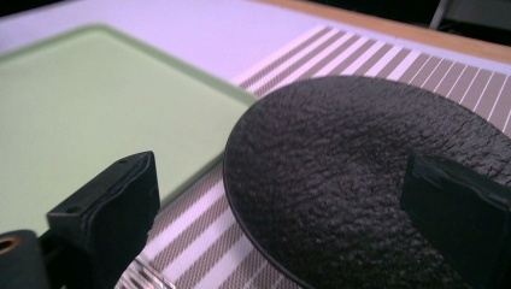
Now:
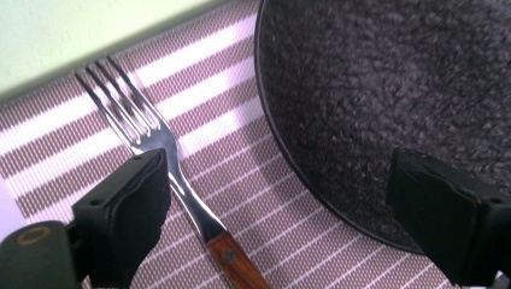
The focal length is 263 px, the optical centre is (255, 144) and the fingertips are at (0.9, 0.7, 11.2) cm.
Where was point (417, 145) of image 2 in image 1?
[395, 219]
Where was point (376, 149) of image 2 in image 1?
[361, 236]
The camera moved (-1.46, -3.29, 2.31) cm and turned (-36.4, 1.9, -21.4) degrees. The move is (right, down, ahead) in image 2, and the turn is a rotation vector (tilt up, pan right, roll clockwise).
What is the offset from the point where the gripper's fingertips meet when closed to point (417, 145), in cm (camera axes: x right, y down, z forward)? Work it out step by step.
Same point in image 1: (395, 219)
Lens distortion: small
With the camera's turn undone = (395, 219) rotated by (36.4, -1.9, 21.4) degrees = (376, 94)
Disparity in y = 94 - 145 = -51 px
Pixels from centre = 94 - 144 = -50 px
Depth = (focal length · move down - pixels from centre · move ahead) / disparity = (263 · (-3.29) - (-50) · 2.31) / (-51) = (-865.27 - (-115.5)) / (-51) = -749.77 / (-51) = 14.7 cm
Right of the camera ≈ 9.2 cm
Down from the camera ≈ 0.0 cm
Offset = (right, down, depth) - fingertips = (9.2, 0.0, 14.7) - (0.9, 0.7, 11.2) = (8.3, -0.7, 3.5) cm
Between the fingers? no
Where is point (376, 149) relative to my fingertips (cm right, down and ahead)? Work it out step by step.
Same point in image 1: (361, 236)
Lens distortion: small
With the camera's turn undone = (361, 236) rotated by (36.4, -1.9, 21.4) degrees = (338, 96)
Disparity in y = 96 - 149 = -53 px
Pixels from centre = 96 - 144 = -48 px
Depth = (focal length · move down - pixels from centre · move ahead) / disparity = (263 · (-3.29) - (-48) · 2.31) / (-53) = (-865.27 - (-110.88)) / (-53) = -754.39 / (-53) = 14.2 cm
Right of the camera = (x - centre x) · depth / focal length = (376 - 255) · 14.2 / 263 = 6.5 cm
Down from the camera = (y - centre y) · depth / focal length = (149 - 144) · 14.2 / 263 = 0.3 cm
Offset = (right, down, depth) - fingertips = (6.5, 0.3, 14.2) - (0.9, 0.7, 11.2) = (5.6, -0.4, 3.0) cm
Between the fingers? no
